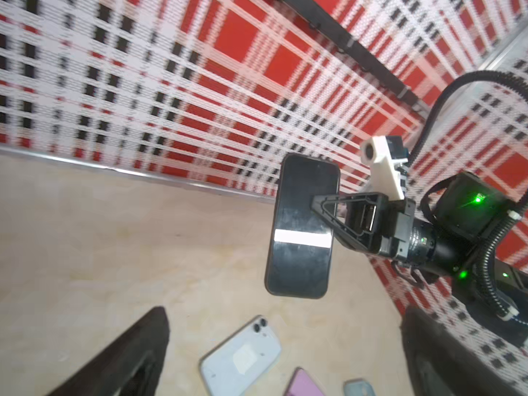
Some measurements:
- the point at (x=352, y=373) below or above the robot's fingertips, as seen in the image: Below
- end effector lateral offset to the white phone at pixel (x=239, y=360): Left: 0.071 meters
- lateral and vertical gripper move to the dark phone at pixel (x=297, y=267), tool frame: Right: 0.017 meters, down: 0.114 meters
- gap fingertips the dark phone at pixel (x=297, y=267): 0.182 meters
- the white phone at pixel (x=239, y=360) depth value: 0.404 meters
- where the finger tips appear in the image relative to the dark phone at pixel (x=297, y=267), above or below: Below
